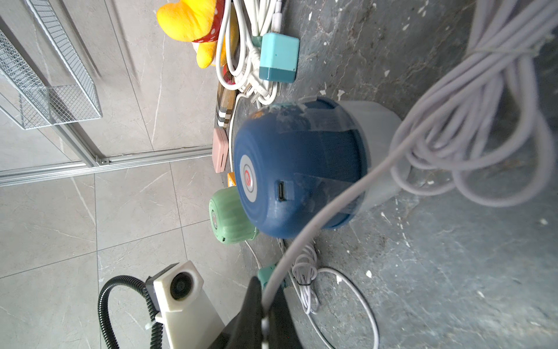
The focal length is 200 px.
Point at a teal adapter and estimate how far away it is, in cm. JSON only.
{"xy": [280, 46], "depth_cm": 21.1}
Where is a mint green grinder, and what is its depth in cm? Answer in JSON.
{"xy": [233, 228], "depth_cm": 27.8}
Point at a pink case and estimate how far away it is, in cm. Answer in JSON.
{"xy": [219, 151], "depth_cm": 58.3}
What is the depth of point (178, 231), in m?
0.71
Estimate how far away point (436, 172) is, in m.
0.13
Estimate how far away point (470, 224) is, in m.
0.12
